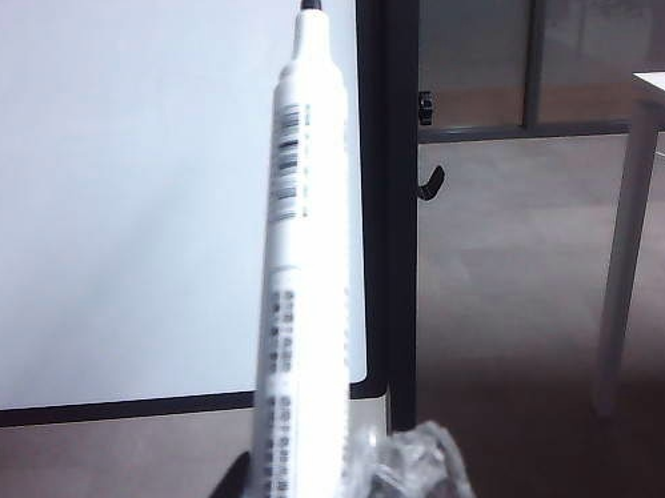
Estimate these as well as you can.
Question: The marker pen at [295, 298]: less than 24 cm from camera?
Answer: Yes.

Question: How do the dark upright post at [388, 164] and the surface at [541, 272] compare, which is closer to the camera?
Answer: dark upright post at [388, 164]

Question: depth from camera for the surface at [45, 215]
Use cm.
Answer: 41.6

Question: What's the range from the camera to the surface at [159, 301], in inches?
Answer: 17.7

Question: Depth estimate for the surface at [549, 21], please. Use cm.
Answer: 287.7

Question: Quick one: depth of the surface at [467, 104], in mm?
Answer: 3073

